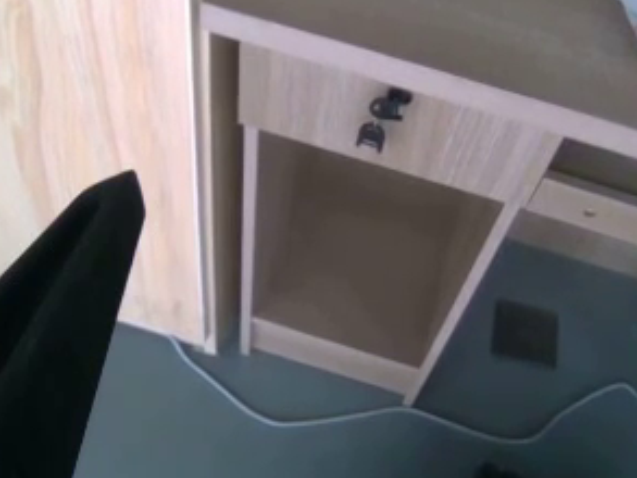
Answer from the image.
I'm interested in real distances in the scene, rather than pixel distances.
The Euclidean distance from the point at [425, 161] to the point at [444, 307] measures 12.8 in.
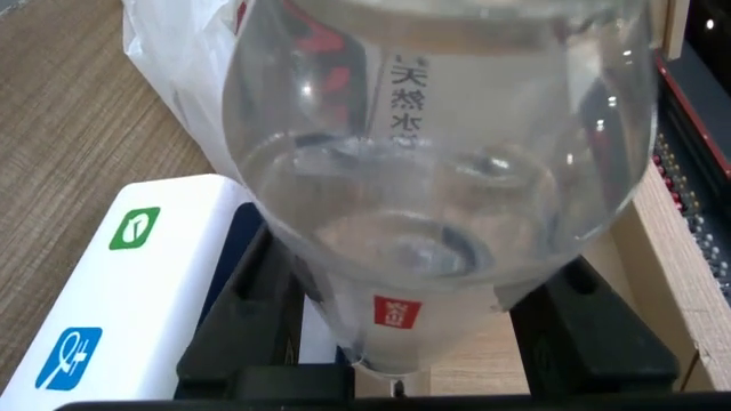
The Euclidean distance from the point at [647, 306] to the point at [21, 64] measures 16.0 in.
